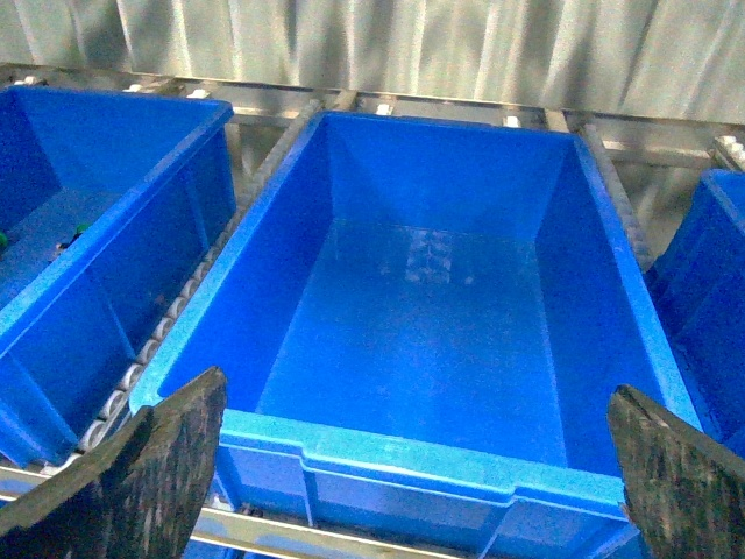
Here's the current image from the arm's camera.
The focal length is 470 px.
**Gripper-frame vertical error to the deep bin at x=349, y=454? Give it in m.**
Down 0.146 m.

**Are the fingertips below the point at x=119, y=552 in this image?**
No.

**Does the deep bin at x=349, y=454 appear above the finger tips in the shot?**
No.

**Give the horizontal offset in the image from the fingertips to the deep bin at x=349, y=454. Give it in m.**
Left 0.021 m.

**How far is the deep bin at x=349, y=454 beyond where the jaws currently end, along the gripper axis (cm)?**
10.3 cm.

